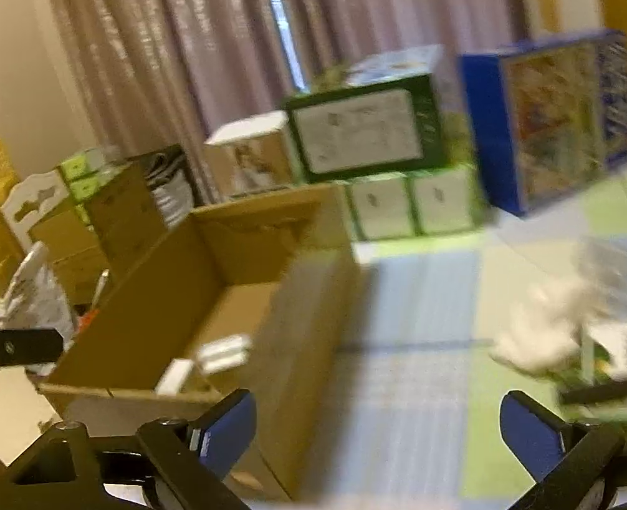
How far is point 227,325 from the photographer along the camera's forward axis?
0.602 m

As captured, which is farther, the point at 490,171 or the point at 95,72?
the point at 95,72

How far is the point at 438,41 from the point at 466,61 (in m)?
0.990

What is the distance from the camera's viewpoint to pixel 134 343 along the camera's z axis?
0.494 m

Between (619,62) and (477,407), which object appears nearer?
(477,407)

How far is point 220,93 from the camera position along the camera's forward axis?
172.6 centimetres

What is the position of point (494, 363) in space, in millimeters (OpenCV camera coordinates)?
(169, 102, 408)

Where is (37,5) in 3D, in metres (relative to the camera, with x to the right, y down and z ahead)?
(-1.339, -1.172, 1.688)

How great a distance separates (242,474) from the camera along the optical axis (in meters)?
0.332

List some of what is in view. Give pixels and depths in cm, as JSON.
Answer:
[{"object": "white plug-in night light", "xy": [223, 353], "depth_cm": 44.6}, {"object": "open cardboard box", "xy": [311, 316], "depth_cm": 43.8}, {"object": "green-and-white packet", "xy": [616, 359], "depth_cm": 32.0}]

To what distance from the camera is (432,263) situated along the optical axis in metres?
0.583

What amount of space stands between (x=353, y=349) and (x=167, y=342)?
0.753 feet

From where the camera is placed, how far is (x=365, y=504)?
324 mm

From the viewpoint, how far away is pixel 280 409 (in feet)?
1.148

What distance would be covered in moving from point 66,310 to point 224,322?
34.49 inches

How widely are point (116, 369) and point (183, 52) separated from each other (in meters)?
1.535

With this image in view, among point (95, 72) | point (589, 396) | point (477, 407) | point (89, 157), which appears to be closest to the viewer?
point (589, 396)

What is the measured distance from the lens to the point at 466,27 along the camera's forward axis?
1.404m
